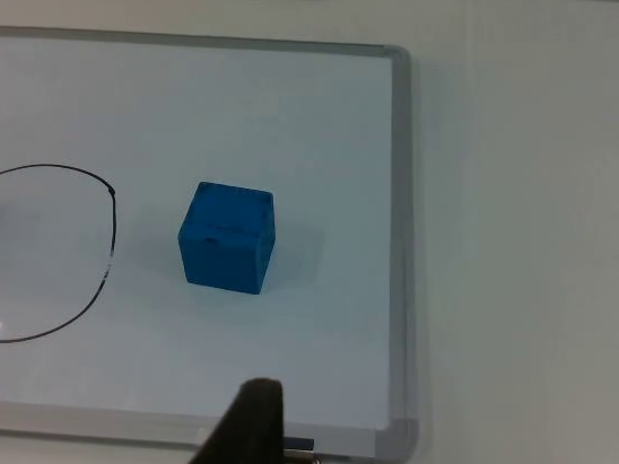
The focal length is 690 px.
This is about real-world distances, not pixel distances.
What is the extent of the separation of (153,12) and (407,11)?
0.825 ft

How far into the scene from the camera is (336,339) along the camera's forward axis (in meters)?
0.437

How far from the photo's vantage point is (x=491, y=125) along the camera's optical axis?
57.7cm

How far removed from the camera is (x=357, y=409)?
0.406m

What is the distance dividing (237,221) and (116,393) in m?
0.126

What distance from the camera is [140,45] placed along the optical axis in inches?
25.38

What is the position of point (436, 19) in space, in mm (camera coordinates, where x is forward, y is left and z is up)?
(679, -124, 208)

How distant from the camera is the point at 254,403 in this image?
0.105 metres

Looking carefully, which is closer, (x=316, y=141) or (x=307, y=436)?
(x=307, y=436)

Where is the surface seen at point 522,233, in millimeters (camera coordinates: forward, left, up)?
(500, -154, -1)

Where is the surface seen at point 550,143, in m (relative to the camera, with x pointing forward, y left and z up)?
(0.562, -0.196, 0.072)

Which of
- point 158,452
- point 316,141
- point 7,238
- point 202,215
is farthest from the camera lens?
point 316,141

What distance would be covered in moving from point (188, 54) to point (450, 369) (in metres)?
0.379

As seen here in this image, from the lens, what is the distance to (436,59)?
0.638 m

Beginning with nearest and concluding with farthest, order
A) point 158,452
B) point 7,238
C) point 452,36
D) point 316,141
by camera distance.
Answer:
point 158,452 → point 7,238 → point 316,141 → point 452,36

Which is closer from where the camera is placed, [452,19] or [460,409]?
[460,409]

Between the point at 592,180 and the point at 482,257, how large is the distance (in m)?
0.123

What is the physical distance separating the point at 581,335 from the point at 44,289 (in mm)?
353

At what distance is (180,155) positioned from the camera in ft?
1.797

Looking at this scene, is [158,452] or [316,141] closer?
[158,452]

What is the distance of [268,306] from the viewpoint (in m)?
0.453

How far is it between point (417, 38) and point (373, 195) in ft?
0.713

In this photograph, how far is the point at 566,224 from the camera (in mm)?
505
